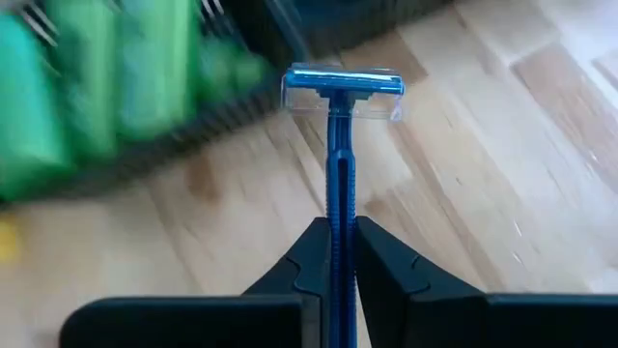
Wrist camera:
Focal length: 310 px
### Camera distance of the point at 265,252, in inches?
6.7

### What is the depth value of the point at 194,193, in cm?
18.1

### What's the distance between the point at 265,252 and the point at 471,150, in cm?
13.0

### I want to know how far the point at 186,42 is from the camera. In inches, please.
6.1

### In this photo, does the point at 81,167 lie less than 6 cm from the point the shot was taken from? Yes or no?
no

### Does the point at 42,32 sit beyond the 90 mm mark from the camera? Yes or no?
yes

